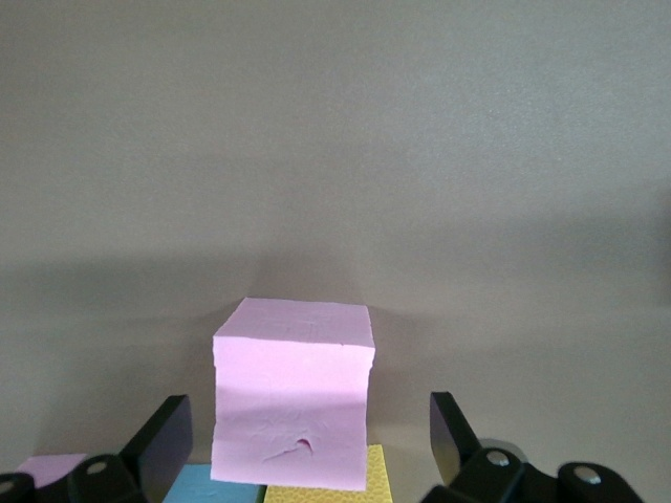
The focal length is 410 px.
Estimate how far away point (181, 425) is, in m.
0.139
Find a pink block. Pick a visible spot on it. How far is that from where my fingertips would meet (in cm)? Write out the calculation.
Where the fingertips would meet: at (311, 400), depth ≈ 16.4 cm
Pink block: at (294, 402), depth ≈ 15.2 cm
Ahead = object depth − fingertip depth = 15.2 − 16.4 = -1.2 cm
Right of the fingertips ≈ -0.6 cm
Down from the fingertips ≈ -0.4 cm
Straight-line distance = √(ahead² + right² + down²) = √((-1.2)² + (-0.6)² + (-0.4)²) = 1.4 cm
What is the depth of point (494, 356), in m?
0.212
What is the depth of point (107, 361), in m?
0.210
